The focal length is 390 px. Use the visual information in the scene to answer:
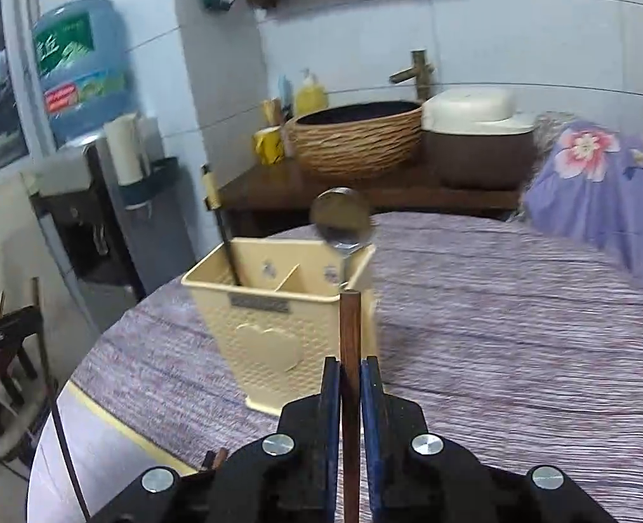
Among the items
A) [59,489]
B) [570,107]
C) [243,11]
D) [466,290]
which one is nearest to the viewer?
[59,489]

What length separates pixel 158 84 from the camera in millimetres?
970

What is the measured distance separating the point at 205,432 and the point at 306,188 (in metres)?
0.68

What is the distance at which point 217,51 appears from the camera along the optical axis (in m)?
1.02

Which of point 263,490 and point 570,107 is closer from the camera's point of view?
point 263,490

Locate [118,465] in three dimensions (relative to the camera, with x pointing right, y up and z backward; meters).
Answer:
(-0.213, -0.206, -0.322)

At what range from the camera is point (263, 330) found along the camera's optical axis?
289 mm

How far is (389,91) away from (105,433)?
1.17 m

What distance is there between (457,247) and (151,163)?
0.87m

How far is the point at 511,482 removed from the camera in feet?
0.21

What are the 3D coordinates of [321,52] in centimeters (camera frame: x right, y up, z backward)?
(-1.0, 68.7, -115.6)

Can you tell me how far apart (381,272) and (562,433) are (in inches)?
13.00

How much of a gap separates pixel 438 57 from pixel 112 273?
3.863 feet

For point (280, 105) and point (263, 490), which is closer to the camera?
point (263, 490)

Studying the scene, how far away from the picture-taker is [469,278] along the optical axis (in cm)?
48.5

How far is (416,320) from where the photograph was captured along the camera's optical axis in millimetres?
438

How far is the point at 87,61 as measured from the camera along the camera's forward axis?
797mm

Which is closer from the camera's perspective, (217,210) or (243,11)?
(217,210)

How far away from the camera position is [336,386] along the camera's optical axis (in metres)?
0.10

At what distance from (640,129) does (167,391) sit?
4.515 ft

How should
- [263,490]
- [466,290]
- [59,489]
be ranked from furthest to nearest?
[466,290] → [59,489] → [263,490]

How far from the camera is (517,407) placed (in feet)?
0.99

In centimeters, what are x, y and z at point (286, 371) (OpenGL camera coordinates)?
(-2.9, -9.0, -31.1)
